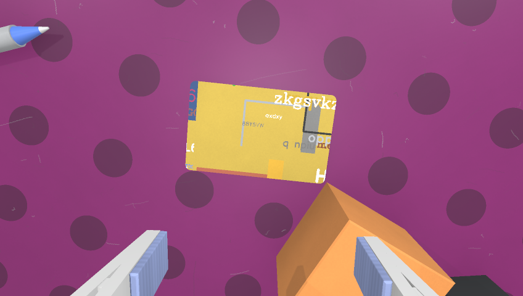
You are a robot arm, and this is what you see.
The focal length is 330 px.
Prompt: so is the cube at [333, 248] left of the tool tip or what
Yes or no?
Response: no

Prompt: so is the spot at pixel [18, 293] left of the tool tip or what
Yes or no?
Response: yes

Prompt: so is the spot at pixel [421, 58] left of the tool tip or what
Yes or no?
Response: no

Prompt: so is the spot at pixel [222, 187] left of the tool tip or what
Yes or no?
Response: yes

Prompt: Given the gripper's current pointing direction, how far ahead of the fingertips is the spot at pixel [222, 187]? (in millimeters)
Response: Something like 98 mm.

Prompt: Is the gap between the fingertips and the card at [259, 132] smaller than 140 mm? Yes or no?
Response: yes

